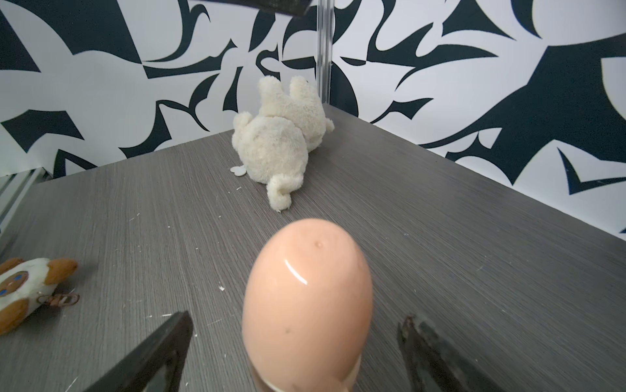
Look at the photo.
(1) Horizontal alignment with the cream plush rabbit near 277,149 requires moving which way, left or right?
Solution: It's left for the cream plush rabbit near 277,149.
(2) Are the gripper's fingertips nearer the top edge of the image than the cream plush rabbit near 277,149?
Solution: No.
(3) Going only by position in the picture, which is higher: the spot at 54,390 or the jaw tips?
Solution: In the picture, the jaw tips appear higher than the spot at 54,390.
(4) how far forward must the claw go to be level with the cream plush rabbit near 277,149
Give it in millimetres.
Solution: Estimated 253 mm.
